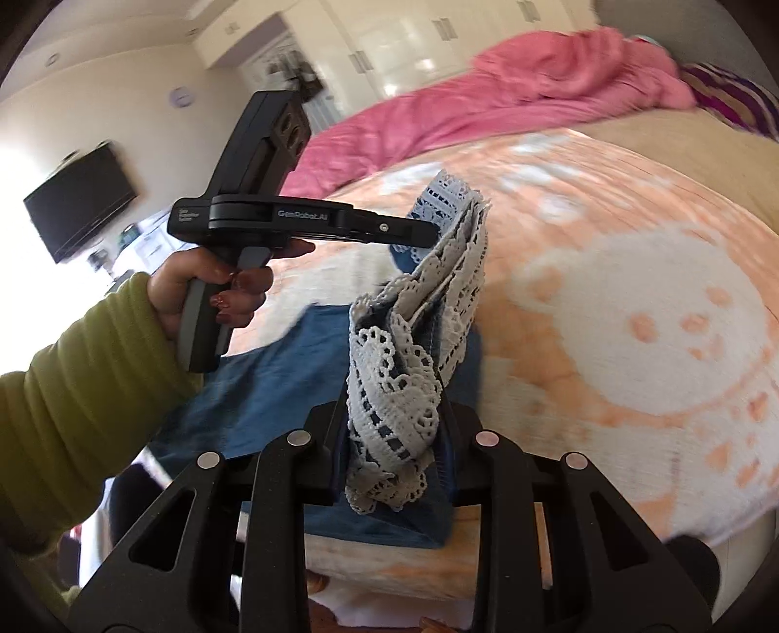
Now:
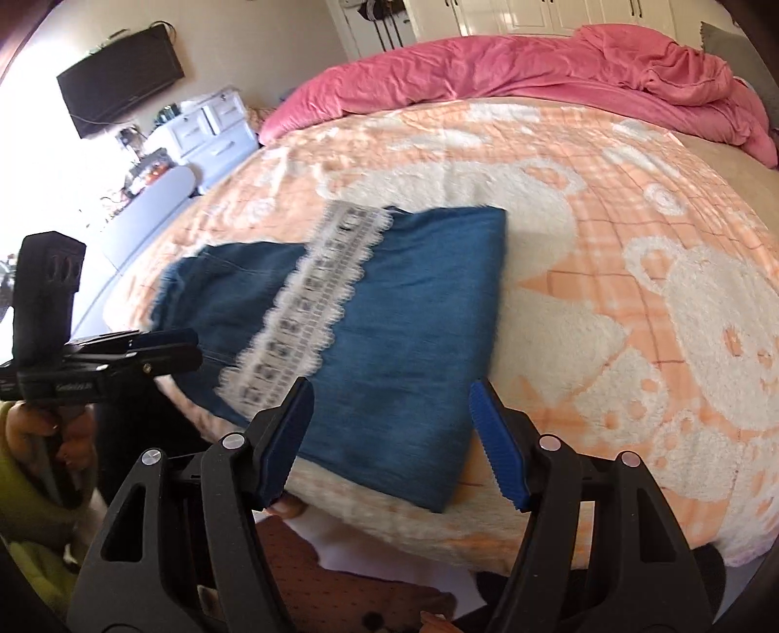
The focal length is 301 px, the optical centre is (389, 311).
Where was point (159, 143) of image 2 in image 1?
[127, 265]
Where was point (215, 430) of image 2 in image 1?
hidden
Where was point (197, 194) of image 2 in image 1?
hidden
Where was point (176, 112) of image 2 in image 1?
[138, 232]
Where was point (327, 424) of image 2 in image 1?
hidden
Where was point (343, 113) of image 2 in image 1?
hidden
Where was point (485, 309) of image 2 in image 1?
hidden
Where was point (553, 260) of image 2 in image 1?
hidden
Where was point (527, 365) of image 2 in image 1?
hidden
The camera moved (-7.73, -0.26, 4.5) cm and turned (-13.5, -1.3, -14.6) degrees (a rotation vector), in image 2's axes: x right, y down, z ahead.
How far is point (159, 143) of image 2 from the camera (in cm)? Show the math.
In image 1: (127, 265)
Lens distortion: too large to triangulate
Depth ~ 100.1 cm
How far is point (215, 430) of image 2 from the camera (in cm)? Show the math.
In image 1: hidden, so can't triangulate
Depth ~ 22.3 cm
